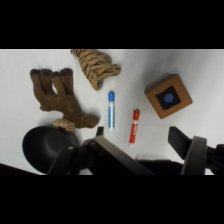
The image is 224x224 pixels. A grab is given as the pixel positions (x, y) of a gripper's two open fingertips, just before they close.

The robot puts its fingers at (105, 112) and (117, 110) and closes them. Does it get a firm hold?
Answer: Yes

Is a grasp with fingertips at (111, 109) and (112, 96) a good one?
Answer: No

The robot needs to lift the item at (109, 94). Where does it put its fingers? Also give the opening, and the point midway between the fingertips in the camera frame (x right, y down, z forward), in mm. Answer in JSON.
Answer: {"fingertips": [[105, 111], [118, 111]], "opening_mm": 40, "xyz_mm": [-2, -7, 372]}

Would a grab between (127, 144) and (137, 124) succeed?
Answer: No

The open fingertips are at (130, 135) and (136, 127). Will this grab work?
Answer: No

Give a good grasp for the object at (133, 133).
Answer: [[127, 127], [140, 129]]

